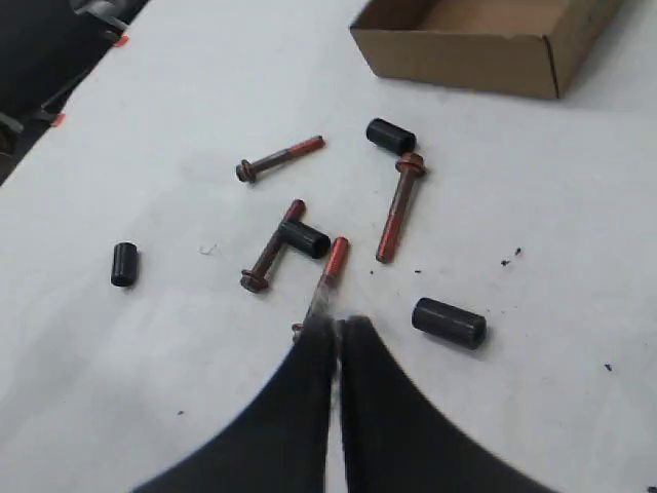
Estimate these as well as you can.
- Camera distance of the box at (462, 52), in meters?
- The box at (462, 52) sits about 0.326 m away.
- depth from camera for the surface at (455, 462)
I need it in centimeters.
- Depth: 6.8 cm.
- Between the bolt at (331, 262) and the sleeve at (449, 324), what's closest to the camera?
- The sleeve is closer.
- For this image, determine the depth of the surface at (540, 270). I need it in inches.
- I'd estimate 10.5 in.
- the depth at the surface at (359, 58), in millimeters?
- The surface at (359, 58) sits about 436 mm away.
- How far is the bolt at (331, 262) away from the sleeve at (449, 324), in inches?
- They're about 3.7 in apart.
